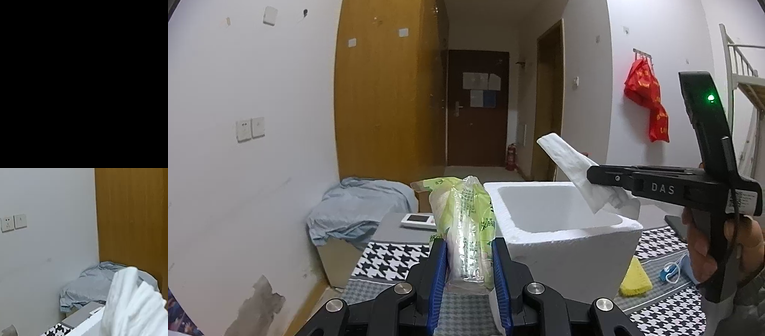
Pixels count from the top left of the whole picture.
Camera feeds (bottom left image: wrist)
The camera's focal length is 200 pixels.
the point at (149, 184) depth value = 126.9 cm
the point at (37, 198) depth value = 121.1 cm
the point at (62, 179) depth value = 133.7 cm
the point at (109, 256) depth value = 165.9 cm
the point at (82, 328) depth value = 23.3 cm
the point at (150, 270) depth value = 141.3 cm
